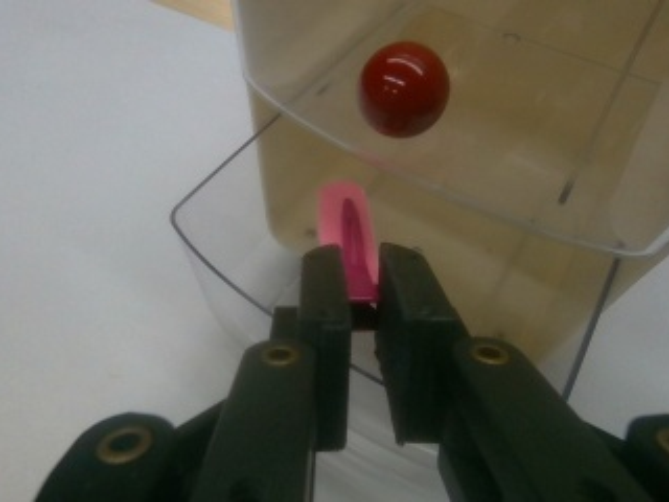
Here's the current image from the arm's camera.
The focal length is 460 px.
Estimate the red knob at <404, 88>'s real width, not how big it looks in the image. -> About 1.7 cm
